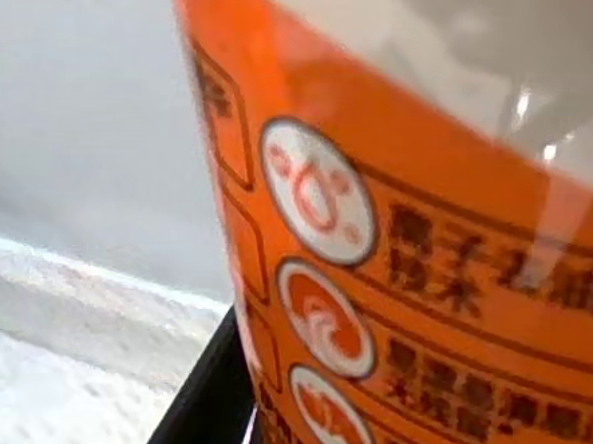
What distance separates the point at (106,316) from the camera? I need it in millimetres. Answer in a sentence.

From the lens, the point at (106,316) is about 334 millimetres away.

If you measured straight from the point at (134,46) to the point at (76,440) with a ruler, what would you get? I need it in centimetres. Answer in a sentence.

The Euclidean distance from the point at (134,46) to the point at (76,440) measures 16.1 centimetres.

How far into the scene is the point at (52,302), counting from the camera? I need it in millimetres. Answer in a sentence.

The z-distance from the camera to the point at (52,302) is 346 millimetres.

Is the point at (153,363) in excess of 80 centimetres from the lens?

No

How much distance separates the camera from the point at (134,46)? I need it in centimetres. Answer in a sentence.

Relative to the camera, the point at (134,46) sits at a depth of 25.3 centimetres.

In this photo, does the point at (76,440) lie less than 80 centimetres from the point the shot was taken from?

Yes

